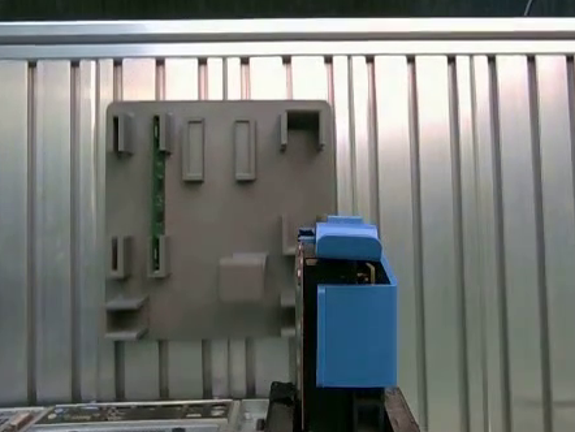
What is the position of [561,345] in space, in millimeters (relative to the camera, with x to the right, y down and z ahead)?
(261, 123, 484)

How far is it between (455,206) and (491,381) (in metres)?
0.168

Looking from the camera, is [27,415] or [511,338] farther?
[511,338]

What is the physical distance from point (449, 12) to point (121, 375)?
1.215 metres

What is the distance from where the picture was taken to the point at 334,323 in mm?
124

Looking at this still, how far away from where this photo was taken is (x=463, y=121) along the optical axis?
1.585 ft

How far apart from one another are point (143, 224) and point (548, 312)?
0.387 m

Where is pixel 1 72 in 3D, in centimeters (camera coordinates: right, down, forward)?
(-26.5, -13.4, 47.8)

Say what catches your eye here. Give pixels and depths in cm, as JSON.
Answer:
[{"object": "disk", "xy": [354, 319], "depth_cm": 12.4}, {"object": "fixture plate", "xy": [221, 223], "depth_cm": 47.1}]

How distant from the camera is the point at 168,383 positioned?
0.479 metres

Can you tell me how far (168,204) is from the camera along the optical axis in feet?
1.542

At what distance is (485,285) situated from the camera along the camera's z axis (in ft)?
1.586

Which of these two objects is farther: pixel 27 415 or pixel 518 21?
pixel 518 21

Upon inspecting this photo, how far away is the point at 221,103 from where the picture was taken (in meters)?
0.470

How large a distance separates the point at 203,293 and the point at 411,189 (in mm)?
216

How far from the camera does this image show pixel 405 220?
48.3cm

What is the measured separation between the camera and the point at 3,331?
1.569 ft

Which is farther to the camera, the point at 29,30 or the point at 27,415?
the point at 29,30
